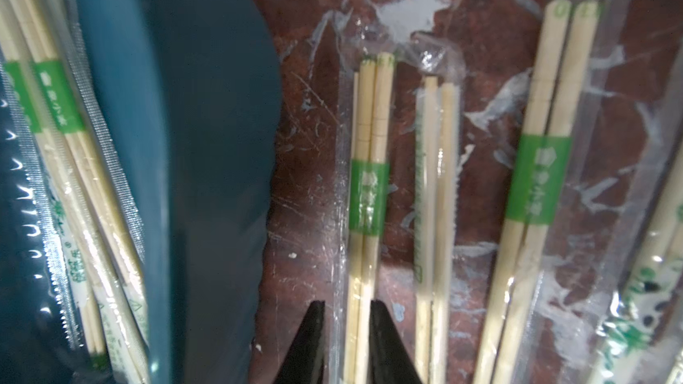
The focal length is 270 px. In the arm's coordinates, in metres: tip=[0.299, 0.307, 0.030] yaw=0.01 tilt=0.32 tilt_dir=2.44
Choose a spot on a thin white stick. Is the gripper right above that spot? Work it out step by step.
Thin white stick: at (558, 8)
Spot straight below the gripper: (359, 274)
Gap right in the picture ~ 0.055 m
Gap up in the picture ~ 0.090 m
Picture right, in the arm's axes = (cos(yaw), sin(yaw)) = (cos(0.01), sin(0.01)) = (1.000, 0.010)
Picture up, in the arm's axes = (-sin(yaw), cos(yaw)) = (-0.010, 1.000)
Move = gap right * picture right + gap up * picture up = 0.055 * (1.000, 0.010) + 0.090 * (-0.010, 1.000) = (0.054, 0.091) m
Target = tip + move = (0.299, 0.307) + (0.054, 0.091) = (0.353, 0.398) m
Distance to move = sqrt(0.054**2 + 0.091**2) = 0.106 m
Lined up (within 0.02 m)? 0.106 >= 0.02, so no
